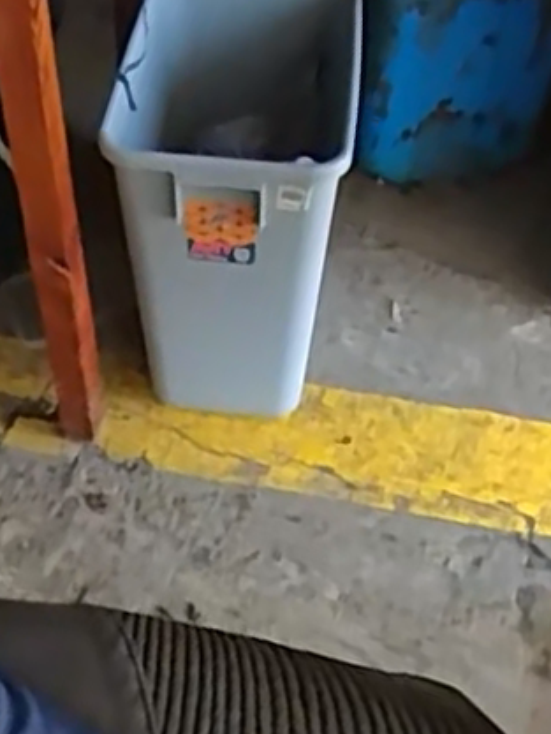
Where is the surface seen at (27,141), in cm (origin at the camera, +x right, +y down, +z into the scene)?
(-21.3, -19.3, 88.7)

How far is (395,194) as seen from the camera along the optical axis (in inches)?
58.35

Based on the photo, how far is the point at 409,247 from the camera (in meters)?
1.439

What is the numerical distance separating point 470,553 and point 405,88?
1.875 ft

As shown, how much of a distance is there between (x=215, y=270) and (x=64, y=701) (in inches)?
24.38

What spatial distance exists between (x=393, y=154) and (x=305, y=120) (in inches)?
9.99

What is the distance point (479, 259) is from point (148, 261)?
22.90 inches

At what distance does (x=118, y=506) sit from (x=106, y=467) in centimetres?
4.6

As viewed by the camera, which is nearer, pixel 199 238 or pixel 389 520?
pixel 199 238

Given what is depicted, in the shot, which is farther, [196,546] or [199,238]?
[196,546]

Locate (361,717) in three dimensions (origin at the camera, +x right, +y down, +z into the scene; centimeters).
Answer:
(3.6, 14.5, 47.4)

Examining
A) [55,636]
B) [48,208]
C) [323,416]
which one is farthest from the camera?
[323,416]

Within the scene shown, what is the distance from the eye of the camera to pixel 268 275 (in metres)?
1.022

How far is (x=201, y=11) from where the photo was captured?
1156 millimetres

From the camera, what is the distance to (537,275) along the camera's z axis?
1.440 meters

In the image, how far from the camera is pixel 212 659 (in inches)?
18.99

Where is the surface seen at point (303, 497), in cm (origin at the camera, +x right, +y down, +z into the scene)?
(3.0, 13.6, 117.1)

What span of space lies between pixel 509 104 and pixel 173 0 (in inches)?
17.63

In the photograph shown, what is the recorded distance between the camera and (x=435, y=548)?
3.716 ft

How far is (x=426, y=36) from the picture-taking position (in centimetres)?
126.4

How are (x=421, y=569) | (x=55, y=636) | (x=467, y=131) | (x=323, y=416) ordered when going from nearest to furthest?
(x=55, y=636), (x=421, y=569), (x=323, y=416), (x=467, y=131)

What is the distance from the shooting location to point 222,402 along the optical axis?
1.207 metres

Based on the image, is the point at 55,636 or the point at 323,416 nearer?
the point at 55,636
